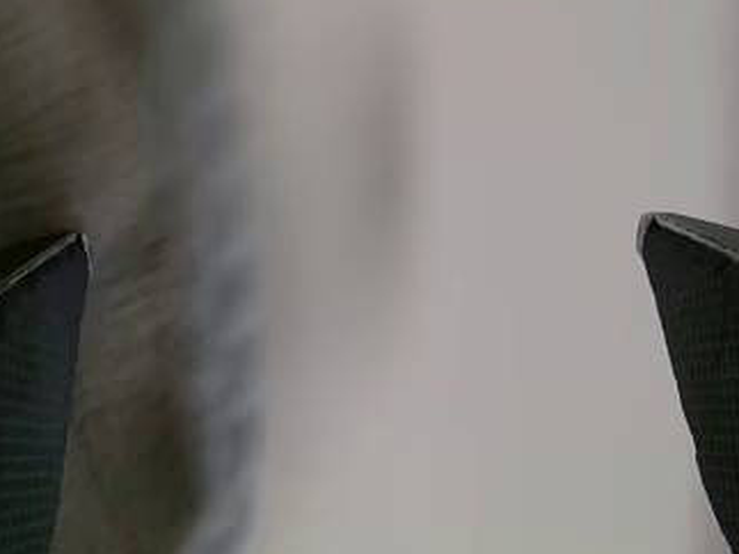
Has pixel x=46, y=390 got more than 200 mm of space between it and the camera? Yes or no?
Answer: no
How much farther into the scene does pixel x=195, y=250 lie than pixel x=62, y=120? Measure in millimetres.
Answer: 20 mm
I'd like the distance from the camera to pixel x=62, y=161. Measure in millimetres.
Answer: 93 mm
I want to know how far pixel x=33, y=236 is from pixel x=46, y=390. Measure in millimetres.
Answer: 21 mm
Compute the depth of pixel x=110, y=266 in camera coordinates. Measure in millimetres.
Answer: 101 mm
Please report the distance between the lens and pixel x=129, y=53. Measure in millimetres.
Answer: 97 mm
Depth to pixel x=33, y=236, please. Measure in millimetres.
Answer: 91 mm
